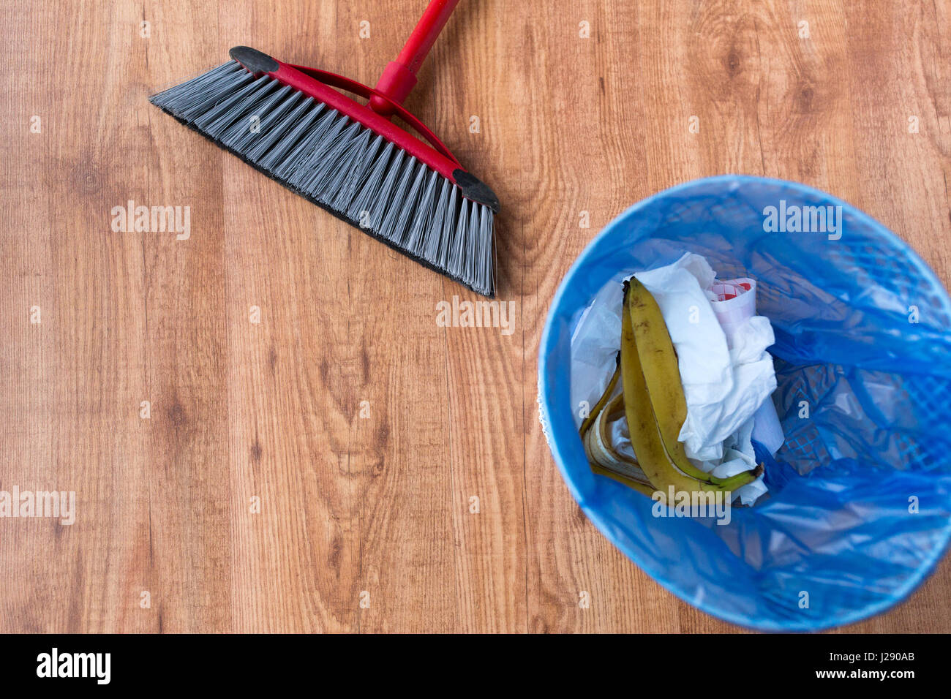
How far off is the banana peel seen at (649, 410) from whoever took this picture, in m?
Maybe 0.608 metres.
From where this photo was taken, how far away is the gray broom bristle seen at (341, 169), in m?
That's 0.636 metres.
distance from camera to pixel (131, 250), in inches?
Roughly 26.2 inches from the viewpoint.
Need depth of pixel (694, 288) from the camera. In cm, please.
60.4 centimetres from the camera.
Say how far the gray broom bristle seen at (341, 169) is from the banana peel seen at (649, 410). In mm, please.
Around 298 millimetres.
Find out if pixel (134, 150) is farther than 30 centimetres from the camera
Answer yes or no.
yes
